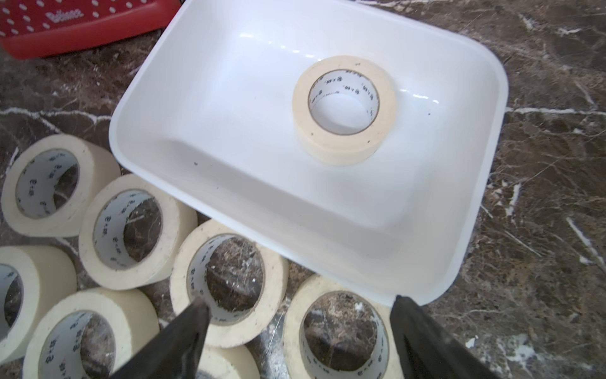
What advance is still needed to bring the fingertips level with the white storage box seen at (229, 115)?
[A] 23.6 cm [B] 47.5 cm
A
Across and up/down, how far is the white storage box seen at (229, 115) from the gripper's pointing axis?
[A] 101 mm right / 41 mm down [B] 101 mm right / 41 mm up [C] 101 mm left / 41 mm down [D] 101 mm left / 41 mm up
D
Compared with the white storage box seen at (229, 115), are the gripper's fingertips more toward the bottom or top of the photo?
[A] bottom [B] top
A
